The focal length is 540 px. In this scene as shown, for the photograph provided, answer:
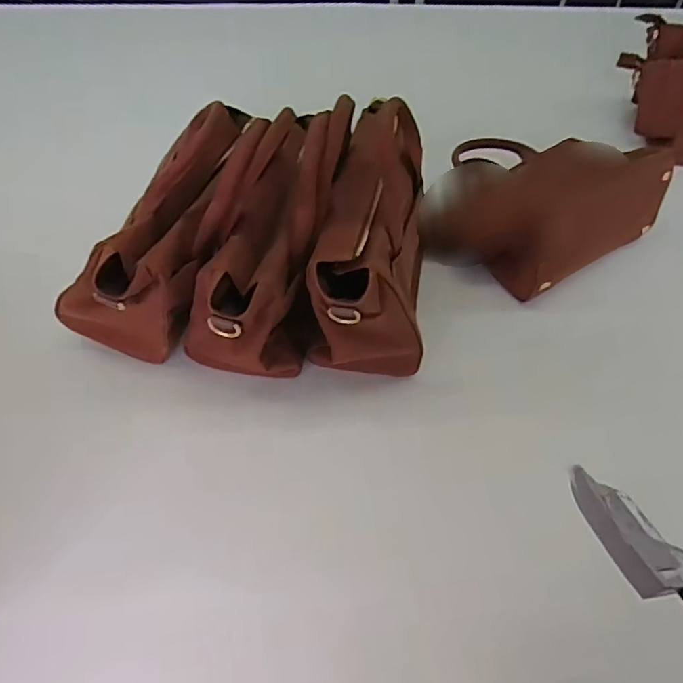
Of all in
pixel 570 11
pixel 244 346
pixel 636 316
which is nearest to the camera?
pixel 244 346

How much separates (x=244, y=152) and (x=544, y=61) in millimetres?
631

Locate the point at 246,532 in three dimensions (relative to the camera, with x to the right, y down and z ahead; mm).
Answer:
(-85, 172, 487)

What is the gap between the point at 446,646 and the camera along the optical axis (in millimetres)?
464

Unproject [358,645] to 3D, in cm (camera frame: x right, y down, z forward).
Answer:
(1.5, 26.4, 46.9)

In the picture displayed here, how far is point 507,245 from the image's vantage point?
0.674 meters

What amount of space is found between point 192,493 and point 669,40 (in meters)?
0.993

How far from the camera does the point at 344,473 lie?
0.522 m

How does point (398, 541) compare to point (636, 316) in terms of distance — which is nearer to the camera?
point (398, 541)

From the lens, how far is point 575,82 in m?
0.886

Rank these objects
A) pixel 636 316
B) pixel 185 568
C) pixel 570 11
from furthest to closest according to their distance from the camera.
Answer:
pixel 570 11
pixel 636 316
pixel 185 568

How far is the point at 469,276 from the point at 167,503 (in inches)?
17.62

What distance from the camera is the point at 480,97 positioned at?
0.741 m

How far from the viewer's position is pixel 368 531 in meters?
0.506

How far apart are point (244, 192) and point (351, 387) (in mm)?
228

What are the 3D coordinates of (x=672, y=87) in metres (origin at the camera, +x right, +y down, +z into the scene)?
(0.523, -0.401, 0.853)

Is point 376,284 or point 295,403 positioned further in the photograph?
point 295,403

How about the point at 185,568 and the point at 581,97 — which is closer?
the point at 185,568

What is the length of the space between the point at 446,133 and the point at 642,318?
362mm

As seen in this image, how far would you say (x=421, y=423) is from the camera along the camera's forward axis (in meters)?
0.533

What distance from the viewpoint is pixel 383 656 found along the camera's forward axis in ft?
1.526

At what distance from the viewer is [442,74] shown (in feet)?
2.429

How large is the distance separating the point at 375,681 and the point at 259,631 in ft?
0.352
